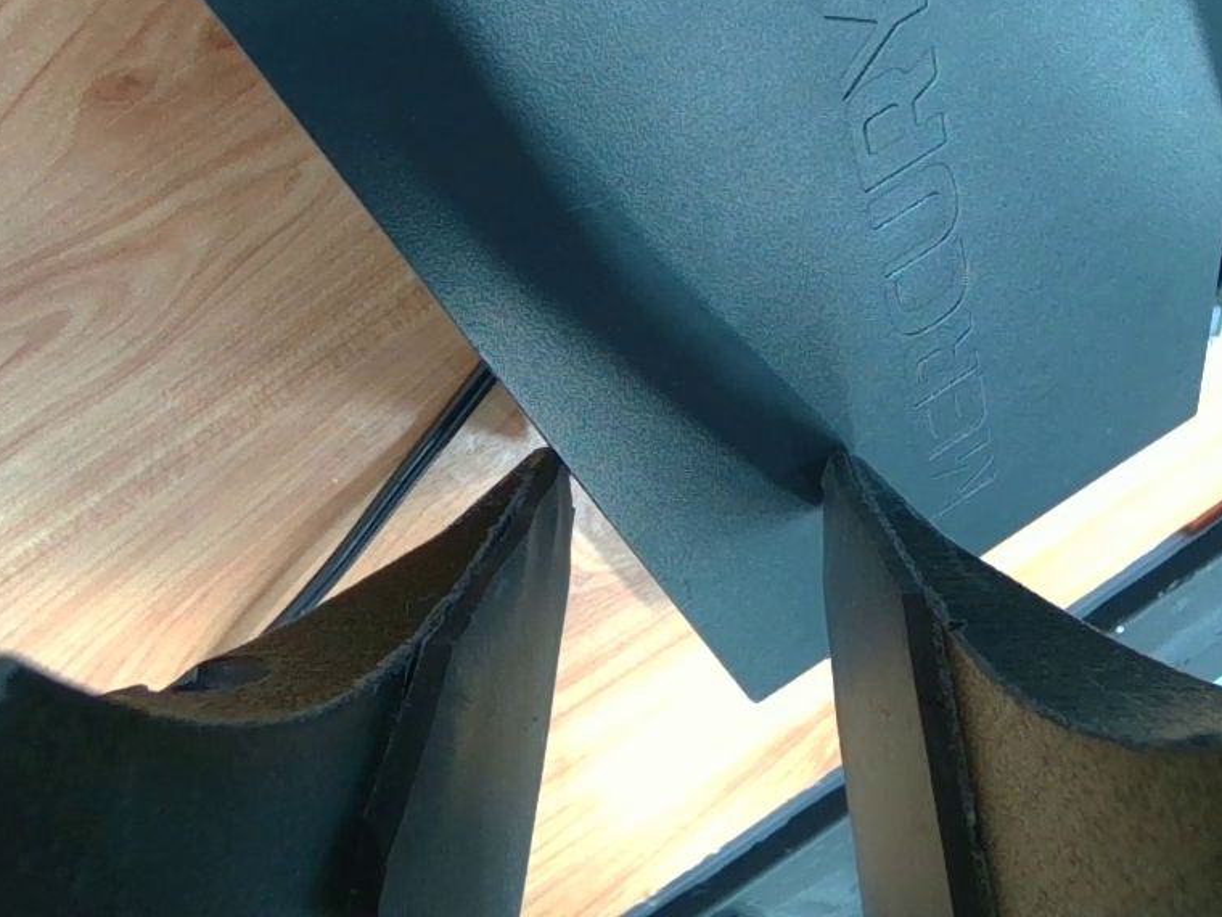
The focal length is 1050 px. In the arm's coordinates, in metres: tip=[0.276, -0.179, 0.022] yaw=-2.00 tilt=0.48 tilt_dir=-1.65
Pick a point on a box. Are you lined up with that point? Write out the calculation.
Box: at (690, 531)
Spot straight below the gripper: (694, 480)
Error right in the picture ≈ -0.005 m
Error up in the picture ≈ -0.002 m
Picture right, in the arm's axes = (cos(yaw), sin(yaw)) = (cos(-2.00), sin(-2.00)) = (-0.416, -0.909)
Picture up, in the arm's axes = (-sin(yaw), cos(yaw)) = (0.909, -0.416)
Move = error right × picture right + error up × picture up = -0.005 × (-0.416, -0.909) + (-0.002) × (0.909, -0.416) = (0.000, 0.005) m
Target = tip + move = (0.276, -0.179) + (0.000, 0.005) = (0.276, -0.174) m
Distance to move = √(0.000² + 0.005²) = 0.005 m
Lined up (within 0.02 m)? 0.005 < 0.02, so yes
